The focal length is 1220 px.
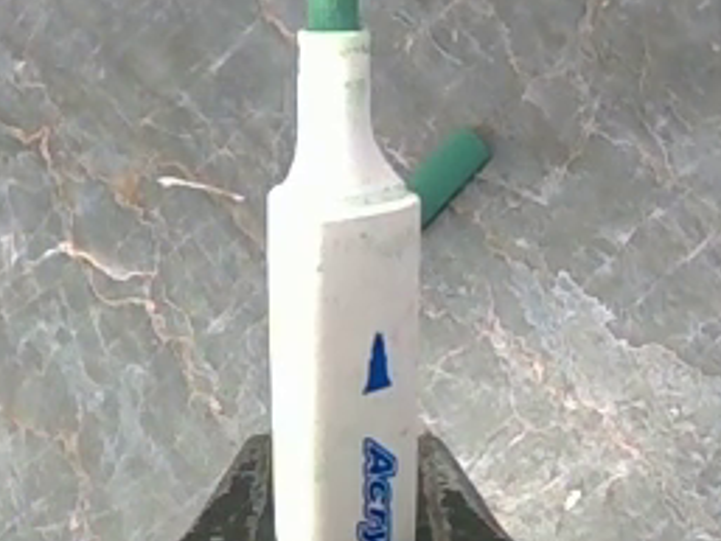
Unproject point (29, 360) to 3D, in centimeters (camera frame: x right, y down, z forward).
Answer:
(-10.5, 2.9, 38.2)

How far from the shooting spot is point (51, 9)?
0.44 meters

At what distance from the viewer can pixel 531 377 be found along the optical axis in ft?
1.02

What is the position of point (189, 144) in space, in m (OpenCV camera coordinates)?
(-0.054, -0.040, 0.389)

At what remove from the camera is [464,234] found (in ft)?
1.10

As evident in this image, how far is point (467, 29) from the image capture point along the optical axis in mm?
362

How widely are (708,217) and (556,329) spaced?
48 mm

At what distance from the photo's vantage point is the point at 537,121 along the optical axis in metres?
0.34

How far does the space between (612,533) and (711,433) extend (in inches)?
1.32

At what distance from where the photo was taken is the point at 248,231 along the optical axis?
1.201 feet

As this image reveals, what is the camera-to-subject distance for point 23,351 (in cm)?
38.5

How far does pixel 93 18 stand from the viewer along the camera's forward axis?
0.43 m

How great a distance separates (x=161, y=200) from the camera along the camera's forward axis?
38.5 centimetres

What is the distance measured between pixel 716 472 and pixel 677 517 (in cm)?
1.4

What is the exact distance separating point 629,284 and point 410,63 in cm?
10.1

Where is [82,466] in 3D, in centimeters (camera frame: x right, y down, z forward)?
(-8.3, 5.9, 35.9)
